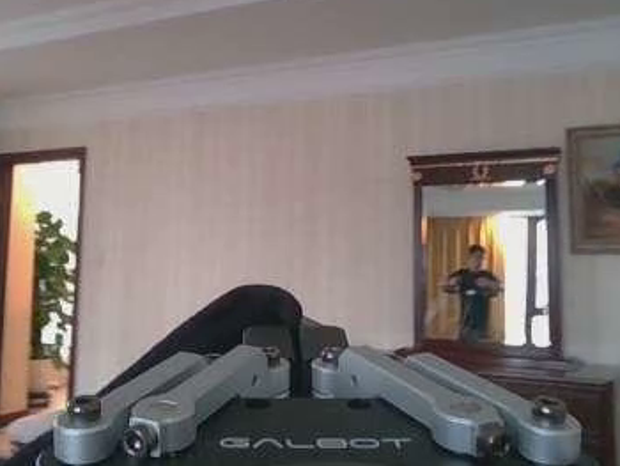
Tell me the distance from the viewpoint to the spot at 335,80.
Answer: 385.5 cm
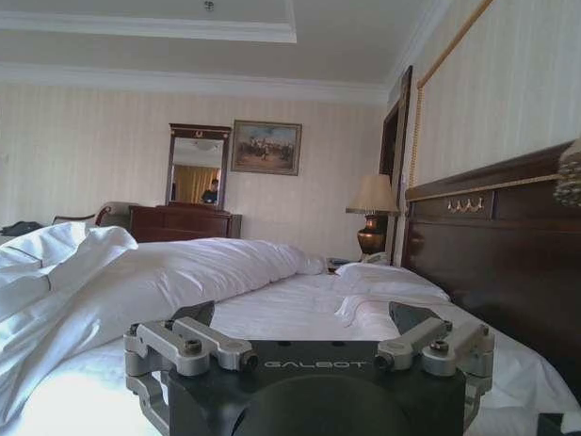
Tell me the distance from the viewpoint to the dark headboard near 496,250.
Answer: 123.7 cm
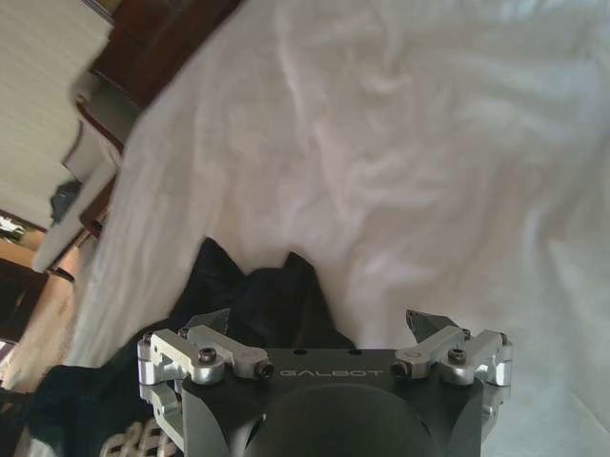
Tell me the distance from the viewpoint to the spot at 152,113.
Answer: 132.6 cm
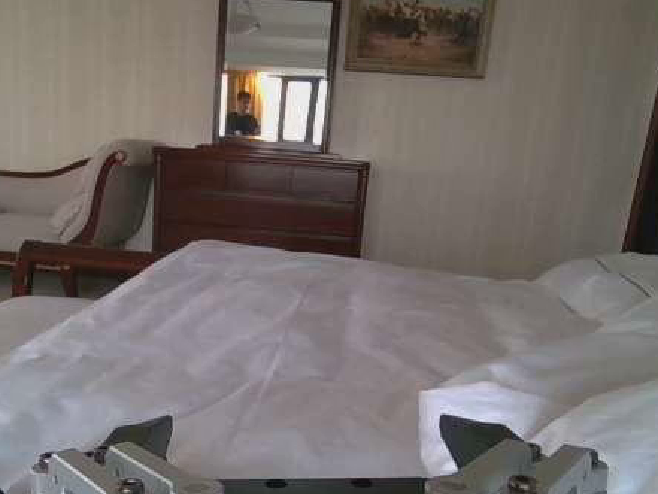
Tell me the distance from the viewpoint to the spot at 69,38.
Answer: 345.4 cm
